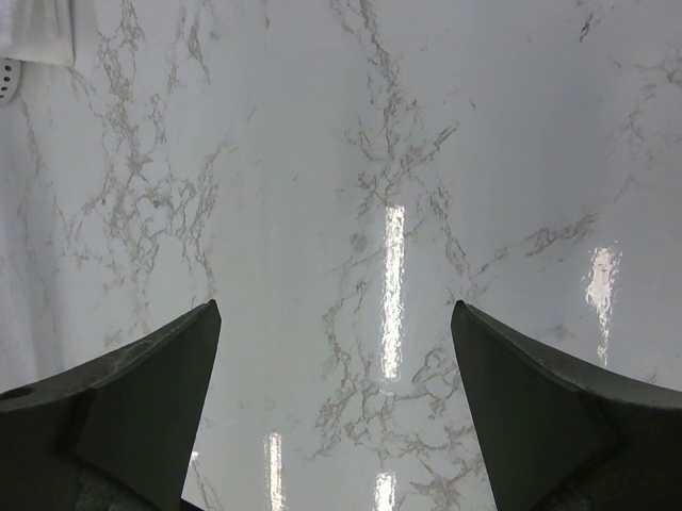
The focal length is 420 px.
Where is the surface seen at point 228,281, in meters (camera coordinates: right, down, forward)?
(-0.093, 0.021, 0.349)

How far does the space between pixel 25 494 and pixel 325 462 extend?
0.971 ft

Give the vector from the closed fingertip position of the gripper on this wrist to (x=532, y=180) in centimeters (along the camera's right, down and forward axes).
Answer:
(11.0, -6.3, 8.3)

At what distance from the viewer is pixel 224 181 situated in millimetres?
336

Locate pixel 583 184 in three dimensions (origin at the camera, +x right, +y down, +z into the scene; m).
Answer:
(0.130, -0.038, 0.221)

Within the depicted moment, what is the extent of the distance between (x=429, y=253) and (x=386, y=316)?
54 mm

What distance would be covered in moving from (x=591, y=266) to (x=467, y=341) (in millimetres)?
132

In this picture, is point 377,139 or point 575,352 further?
point 377,139

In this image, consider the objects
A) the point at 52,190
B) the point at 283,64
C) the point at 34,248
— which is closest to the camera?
the point at 283,64

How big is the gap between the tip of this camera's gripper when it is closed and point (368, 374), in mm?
164

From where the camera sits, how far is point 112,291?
426mm

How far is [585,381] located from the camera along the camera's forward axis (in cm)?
8.0

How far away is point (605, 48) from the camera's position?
0.208 m

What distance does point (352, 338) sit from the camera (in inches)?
11.81

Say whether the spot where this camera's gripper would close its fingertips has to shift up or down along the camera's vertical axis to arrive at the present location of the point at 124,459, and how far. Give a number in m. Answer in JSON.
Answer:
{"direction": "down", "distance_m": 0.021}

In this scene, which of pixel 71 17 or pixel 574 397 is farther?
pixel 71 17

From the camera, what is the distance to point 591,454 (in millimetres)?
69

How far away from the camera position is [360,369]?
0.300 metres

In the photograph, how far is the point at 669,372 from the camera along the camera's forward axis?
214mm

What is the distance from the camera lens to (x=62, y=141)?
1.419 feet

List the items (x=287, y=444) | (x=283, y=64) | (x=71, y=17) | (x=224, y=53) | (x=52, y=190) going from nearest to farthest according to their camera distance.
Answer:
(x=283, y=64) → (x=224, y=53) → (x=287, y=444) → (x=71, y=17) → (x=52, y=190)

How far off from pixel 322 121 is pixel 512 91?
0.401 feet

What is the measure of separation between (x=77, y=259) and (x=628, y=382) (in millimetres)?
502

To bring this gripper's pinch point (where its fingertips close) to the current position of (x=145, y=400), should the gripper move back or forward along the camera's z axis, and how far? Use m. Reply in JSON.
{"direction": "back", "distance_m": 0.054}

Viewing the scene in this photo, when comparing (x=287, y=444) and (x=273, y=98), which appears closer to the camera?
(x=273, y=98)

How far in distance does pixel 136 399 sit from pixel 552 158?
0.744 feet

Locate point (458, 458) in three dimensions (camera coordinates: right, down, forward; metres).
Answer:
(0.079, 0.134, 0.275)
